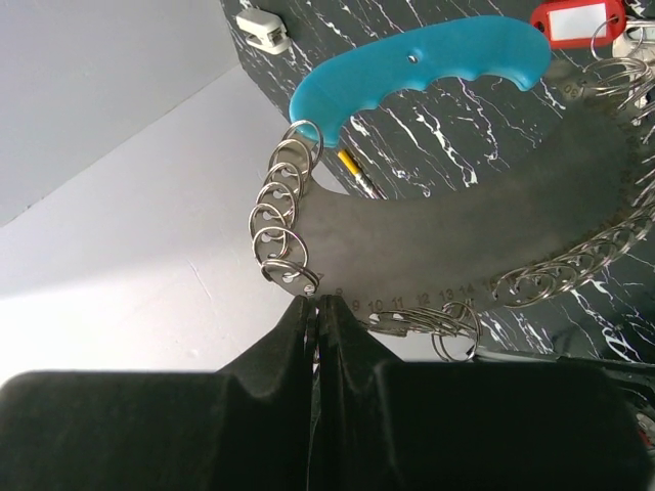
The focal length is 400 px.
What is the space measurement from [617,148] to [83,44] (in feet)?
2.251

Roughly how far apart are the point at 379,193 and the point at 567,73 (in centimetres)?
39.9

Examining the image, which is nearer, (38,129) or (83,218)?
(38,129)

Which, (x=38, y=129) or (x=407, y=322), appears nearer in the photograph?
(x=407, y=322)

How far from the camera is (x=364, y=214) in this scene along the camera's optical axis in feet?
0.534

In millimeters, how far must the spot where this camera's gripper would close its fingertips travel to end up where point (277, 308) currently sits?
623

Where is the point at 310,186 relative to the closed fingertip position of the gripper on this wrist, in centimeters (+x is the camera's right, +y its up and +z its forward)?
(0.1, 4.2, 1.0)

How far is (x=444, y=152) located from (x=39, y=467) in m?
0.376

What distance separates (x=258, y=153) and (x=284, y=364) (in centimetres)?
76.3

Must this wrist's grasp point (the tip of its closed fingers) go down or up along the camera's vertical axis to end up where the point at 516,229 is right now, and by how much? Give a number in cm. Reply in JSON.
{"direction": "up", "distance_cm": 2.5}

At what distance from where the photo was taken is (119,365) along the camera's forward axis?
73.7 cm

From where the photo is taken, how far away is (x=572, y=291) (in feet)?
1.103

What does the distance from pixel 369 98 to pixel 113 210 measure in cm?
76.7

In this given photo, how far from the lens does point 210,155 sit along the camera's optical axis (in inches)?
31.46

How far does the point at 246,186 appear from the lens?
0.790 meters

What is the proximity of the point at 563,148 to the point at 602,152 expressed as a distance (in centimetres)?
1.5

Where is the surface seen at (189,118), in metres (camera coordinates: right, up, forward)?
(-0.280, 0.266, 0.811)

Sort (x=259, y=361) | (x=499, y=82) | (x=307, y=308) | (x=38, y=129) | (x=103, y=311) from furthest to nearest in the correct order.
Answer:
(x=103, y=311)
(x=38, y=129)
(x=499, y=82)
(x=307, y=308)
(x=259, y=361)

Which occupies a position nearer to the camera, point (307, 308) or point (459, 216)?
point (307, 308)

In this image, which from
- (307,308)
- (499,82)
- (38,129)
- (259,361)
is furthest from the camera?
(38,129)

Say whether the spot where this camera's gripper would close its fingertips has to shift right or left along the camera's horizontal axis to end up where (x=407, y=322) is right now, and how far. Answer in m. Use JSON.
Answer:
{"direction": "right", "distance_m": 0.039}

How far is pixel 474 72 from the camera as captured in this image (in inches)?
6.02

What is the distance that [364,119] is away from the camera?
1.540ft

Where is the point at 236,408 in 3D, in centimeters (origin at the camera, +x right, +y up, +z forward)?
(-0.9, -1.6, 4.0)

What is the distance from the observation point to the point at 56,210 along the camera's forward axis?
0.780 m

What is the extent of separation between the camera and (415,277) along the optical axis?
0.159m

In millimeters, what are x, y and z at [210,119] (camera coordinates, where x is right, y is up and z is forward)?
(-239, 263, 811)
